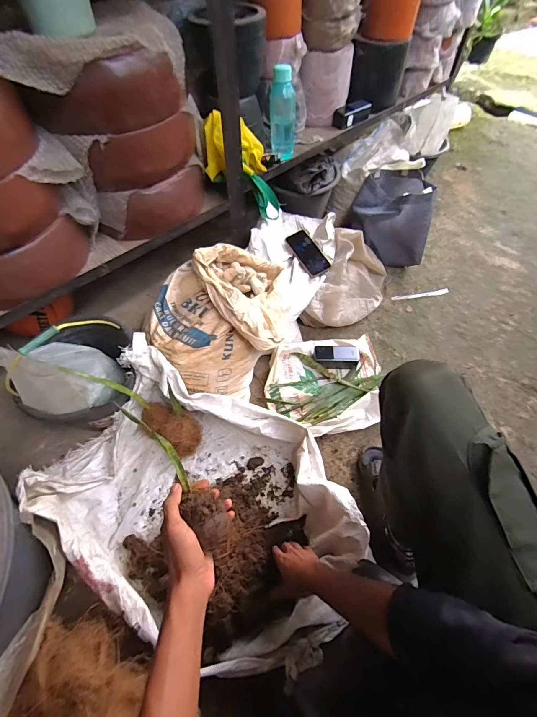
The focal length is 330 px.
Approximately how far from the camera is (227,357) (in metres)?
0.801

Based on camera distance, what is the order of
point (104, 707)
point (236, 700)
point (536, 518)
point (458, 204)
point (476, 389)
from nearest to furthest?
point (536, 518)
point (104, 707)
point (236, 700)
point (476, 389)
point (458, 204)

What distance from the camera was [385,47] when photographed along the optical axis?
1.003 m

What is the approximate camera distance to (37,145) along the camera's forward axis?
2.025 ft

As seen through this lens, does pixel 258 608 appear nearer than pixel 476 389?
Yes

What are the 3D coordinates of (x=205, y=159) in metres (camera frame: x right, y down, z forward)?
(-0.166, -0.520, 0.876)

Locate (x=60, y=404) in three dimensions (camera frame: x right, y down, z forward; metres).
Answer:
(-0.422, 0.094, 0.680)

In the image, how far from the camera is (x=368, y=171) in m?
1.172

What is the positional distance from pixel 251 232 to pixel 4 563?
914mm

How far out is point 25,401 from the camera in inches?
27.53

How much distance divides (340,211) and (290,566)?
1147 millimetres

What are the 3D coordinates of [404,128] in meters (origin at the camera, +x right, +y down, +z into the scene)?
(0.469, -0.797, 1.158)

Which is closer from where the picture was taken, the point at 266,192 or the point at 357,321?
the point at 266,192

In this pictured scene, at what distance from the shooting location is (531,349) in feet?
3.302

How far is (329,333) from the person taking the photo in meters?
1.060

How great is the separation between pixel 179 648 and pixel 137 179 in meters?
0.827

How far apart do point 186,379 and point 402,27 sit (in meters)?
1.177

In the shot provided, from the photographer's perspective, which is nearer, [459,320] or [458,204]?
[459,320]

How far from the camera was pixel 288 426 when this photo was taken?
2.712 feet

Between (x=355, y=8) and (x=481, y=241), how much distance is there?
844 millimetres

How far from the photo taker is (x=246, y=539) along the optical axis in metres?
0.709

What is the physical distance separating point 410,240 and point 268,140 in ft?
1.787

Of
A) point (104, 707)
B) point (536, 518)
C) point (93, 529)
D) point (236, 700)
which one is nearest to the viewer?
point (536, 518)
